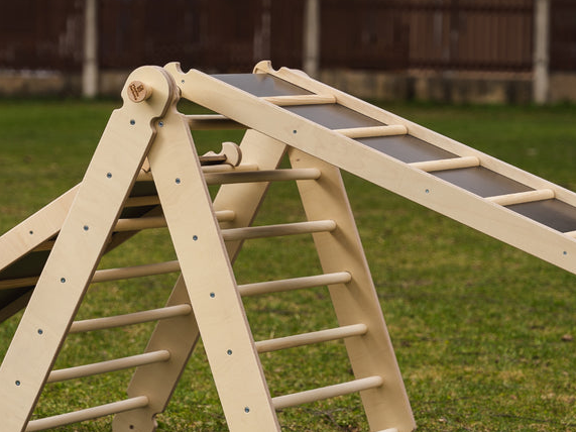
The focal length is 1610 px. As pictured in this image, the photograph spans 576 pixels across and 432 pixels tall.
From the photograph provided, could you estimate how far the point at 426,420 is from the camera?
6417mm

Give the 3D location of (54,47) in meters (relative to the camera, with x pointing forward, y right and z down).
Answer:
(27.25, -3.94, -2.84)

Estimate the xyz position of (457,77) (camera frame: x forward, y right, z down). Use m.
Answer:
(25.78, 2.71, -2.22)

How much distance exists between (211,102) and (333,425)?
184 cm

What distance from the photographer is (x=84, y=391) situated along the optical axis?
6.82 m

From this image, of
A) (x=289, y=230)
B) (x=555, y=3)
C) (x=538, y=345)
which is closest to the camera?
(x=289, y=230)

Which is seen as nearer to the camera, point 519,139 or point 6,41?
point 519,139

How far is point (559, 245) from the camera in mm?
4537

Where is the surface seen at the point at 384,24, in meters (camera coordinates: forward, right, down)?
(26.19, 1.57, -3.10)

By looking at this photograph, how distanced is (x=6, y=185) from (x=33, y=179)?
532 millimetres

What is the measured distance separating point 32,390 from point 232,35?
22.0 m

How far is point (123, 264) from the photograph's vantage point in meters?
11.0

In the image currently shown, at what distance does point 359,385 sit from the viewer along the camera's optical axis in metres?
5.38

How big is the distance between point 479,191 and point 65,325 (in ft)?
4.54

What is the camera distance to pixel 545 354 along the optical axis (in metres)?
7.74

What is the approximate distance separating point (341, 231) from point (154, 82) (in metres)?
0.96

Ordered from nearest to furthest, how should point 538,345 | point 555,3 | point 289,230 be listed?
point 289,230, point 538,345, point 555,3

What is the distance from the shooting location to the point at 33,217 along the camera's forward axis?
528 cm

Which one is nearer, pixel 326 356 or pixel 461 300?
pixel 326 356

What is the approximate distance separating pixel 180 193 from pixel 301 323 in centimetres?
351

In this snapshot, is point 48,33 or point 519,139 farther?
point 48,33

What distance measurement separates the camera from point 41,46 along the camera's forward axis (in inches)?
1072

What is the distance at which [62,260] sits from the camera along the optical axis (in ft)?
16.9
